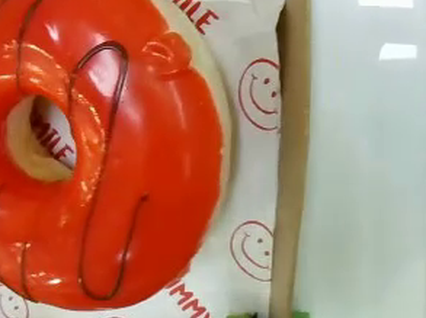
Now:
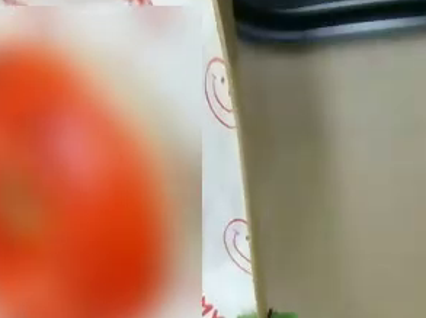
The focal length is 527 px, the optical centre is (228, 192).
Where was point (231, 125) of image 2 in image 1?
moved
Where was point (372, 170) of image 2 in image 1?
out of view
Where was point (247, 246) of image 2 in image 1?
moved
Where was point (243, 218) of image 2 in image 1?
moved
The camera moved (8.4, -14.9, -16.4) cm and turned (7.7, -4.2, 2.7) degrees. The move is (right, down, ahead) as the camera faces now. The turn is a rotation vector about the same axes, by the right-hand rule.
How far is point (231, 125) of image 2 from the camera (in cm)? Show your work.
Match in image 1: it moved, so can't triangulate
Depth by eye: about 13.8 cm
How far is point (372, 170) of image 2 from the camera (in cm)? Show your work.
Match in image 1: out of view, so can't triangulate
Depth by eye: about 23.7 cm
